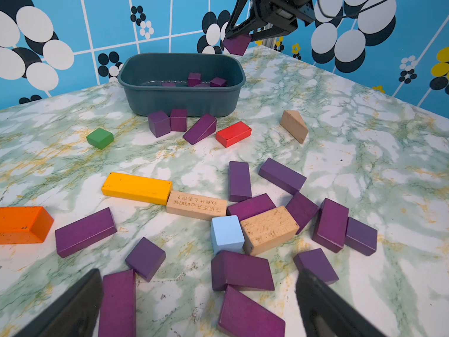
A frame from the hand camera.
The lateral correction needed for the orange block at (6, 225) is to the left.
The orange block at (6, 225) is at a depth of 209 mm.
From where the picture was taken, the light-blue cube is about 206 mm away.
Only counting the approach direction, the long purple bar at (82, 233) is forward of the fingertip plane by 104 mm.
The yellow bar at (139, 188) lies roughly 188 mm from the fingertips.
Measured sideways from the fingers, the position of the light-blue cube is 34 mm to the right.
